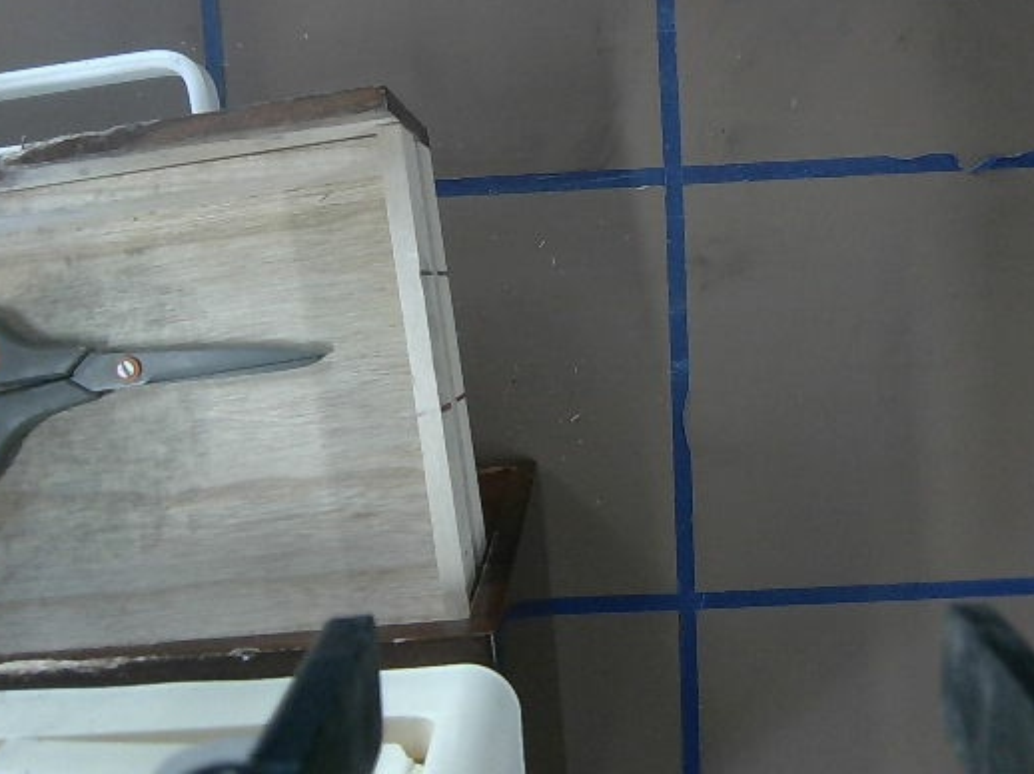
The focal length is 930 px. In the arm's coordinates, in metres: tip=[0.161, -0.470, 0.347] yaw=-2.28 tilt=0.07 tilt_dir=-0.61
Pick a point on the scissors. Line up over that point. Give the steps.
Scissors: pixel (6, 380)
Where the gripper would land: (618, 382)
Offset right in the image: about -0.252 m
Offset up in the image: about 0.022 m
Image right, in the arm's axes = (cos(yaw), sin(yaw)) = (cos(-2.28), sin(-2.28)) = (-0.651, -0.759)
Image up, in the arm's axes = (-sin(yaw), cos(yaw)) = (0.759, -0.651)
Move = offset right * image right + offset up * image up = -0.252 * (-0.651, -0.759) + 0.022 * (0.759, -0.651) = (0.181, 0.177) m
Goal = tip + move = (0.161, -0.470) + (0.181, 0.177) = (0.342, -0.293) m
Length of the move = sqrt(0.181^2 + 0.177^2) = 0.253 m
Already lined up (within 0.02 m)? 0.253 >= 0.02, so no
